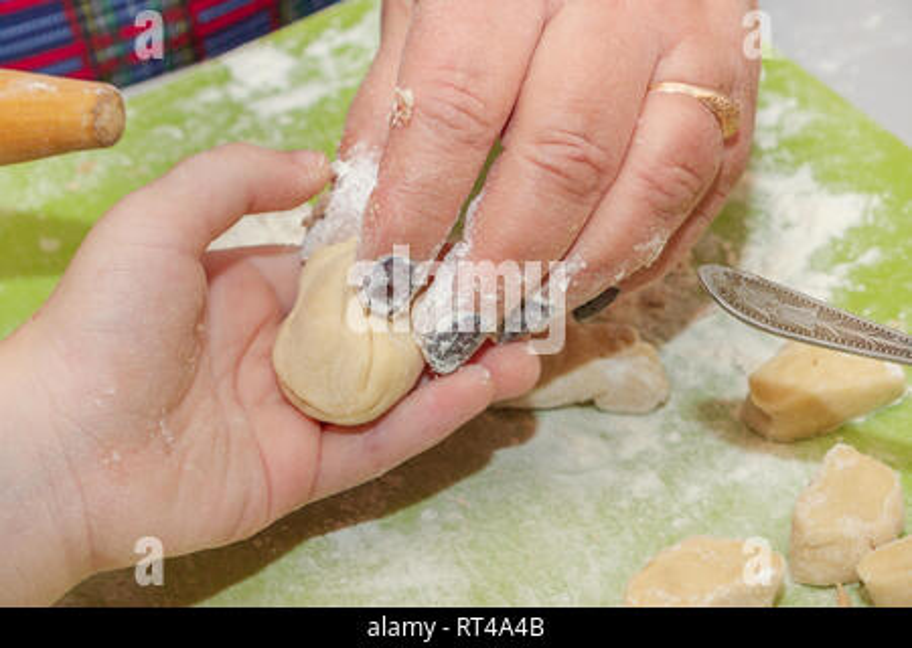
### What's the range from the camera to the raw dough piece near (341, 347)?
379 mm

### Figure out whether pixel (213, 493) or pixel (763, 173) is nearer the camera.
pixel (213, 493)

### Can you estimate how far the raw dough piece near (341, 347) is from pixel (213, 493)?
44 mm

### How far apart, point to point, are pixel (763, 173) and pixel (65, 335)?
205 mm

